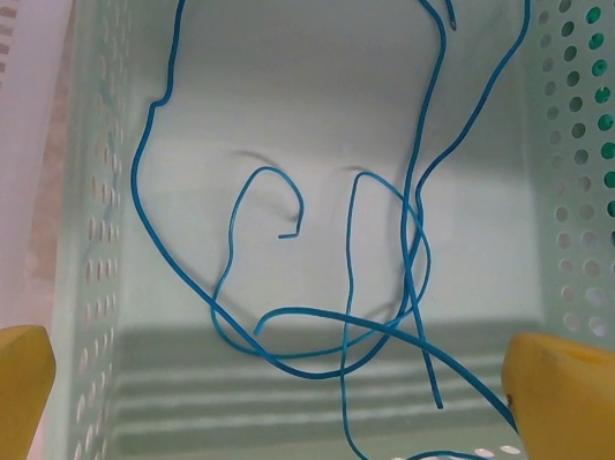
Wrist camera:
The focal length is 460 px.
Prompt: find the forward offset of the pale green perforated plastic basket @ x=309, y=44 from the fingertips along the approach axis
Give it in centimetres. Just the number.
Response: 19.4

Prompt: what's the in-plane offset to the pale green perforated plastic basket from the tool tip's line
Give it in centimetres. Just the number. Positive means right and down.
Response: (1.7, -3.2)

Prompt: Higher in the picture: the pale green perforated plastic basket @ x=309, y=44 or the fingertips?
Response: the pale green perforated plastic basket @ x=309, y=44

